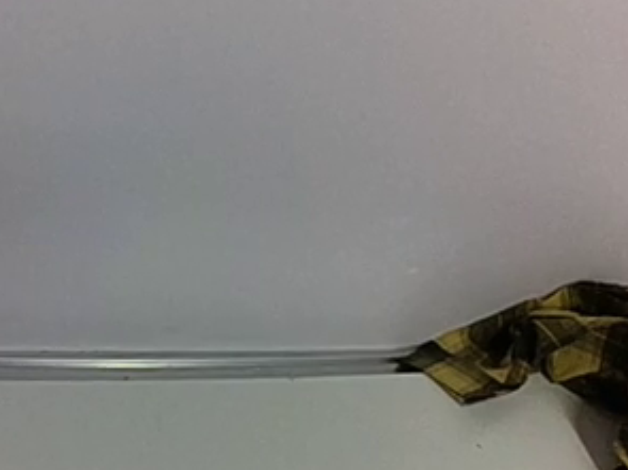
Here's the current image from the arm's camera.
Query: Which is further off, pixel [435, 300] or pixel [482, 60]?
Result: pixel [435, 300]
Query: How far is pixel [211, 22] from where the picture was taken, in centimeters?
Result: 49.8 cm
Query: Where along the depth axis is pixel [239, 426], counting from the camera, in centimeters?
Result: 59.5 cm
